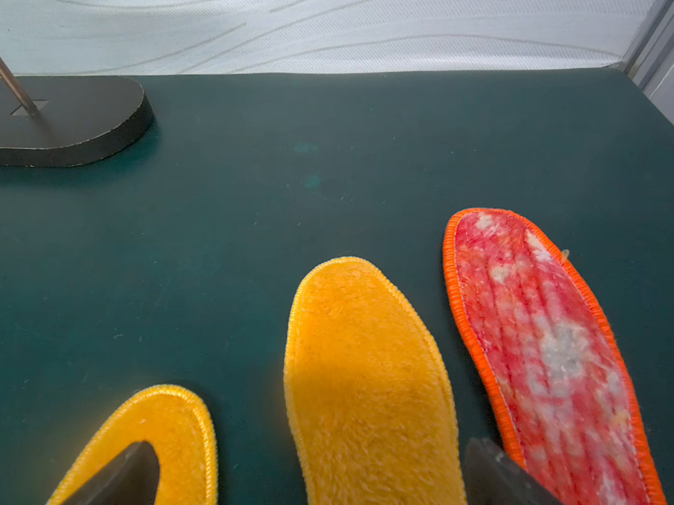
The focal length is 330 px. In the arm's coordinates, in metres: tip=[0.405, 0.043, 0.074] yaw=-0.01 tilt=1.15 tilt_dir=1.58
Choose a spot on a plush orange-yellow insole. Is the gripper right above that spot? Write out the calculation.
Plush orange-yellow insole: pixel (366, 398)
Going straight down, the gripper lands at: (317, 500)
Gap right in the picture: about 0.025 m
Gap up in the picture: about 0.040 m
Picture right, in the arm's axes = (cos(yaw), sin(yaw)) = (cos(-0.01), sin(-0.01)) = (1.000, -0.010)
Picture up, in the arm's axes = (-sin(yaw), cos(yaw)) = (0.010, 1.000)
Move = gap right * picture right + gap up * picture up = 0.025 * (1.000, -0.010) + 0.040 * (0.010, 1.000) = (0.025, 0.040) m
Target = tip + move = (0.405, 0.043) + (0.025, 0.040) = (0.430, 0.083) m
Length of the move = sqrt(0.025^2 + 0.040^2) = 0.047 m
Lined up (within 0.02 m)? 0.047 >= 0.02, so no
